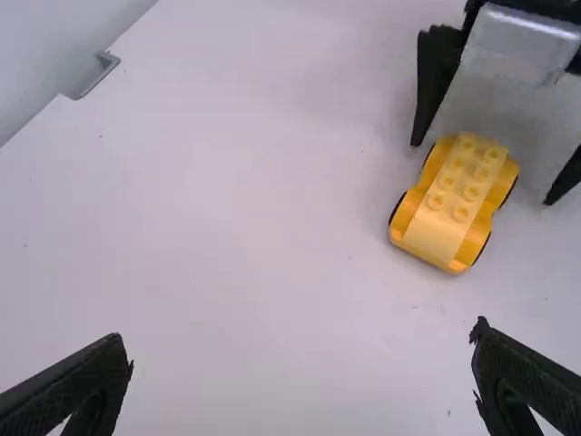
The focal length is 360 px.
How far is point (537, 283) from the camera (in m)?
0.227
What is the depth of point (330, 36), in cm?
34.8
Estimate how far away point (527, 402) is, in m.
0.073
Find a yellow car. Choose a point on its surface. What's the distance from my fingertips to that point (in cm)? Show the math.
Where the fingertips would meet: at (300, 350), depth ≈ 9.5 cm
Yellow car: at (440, 222), depth ≈ 21.0 cm
Ahead = object depth - fingertip depth = 21.0 - 9.5 = 11.5 cm
Right of the fingertips ≈ 8.4 cm
Down from the fingertips ≈ -3.4 cm
Total distance = √(ahead² + right² + down²) = √(11.5² + 8.4² + (-3.4)²) = 14.6 cm
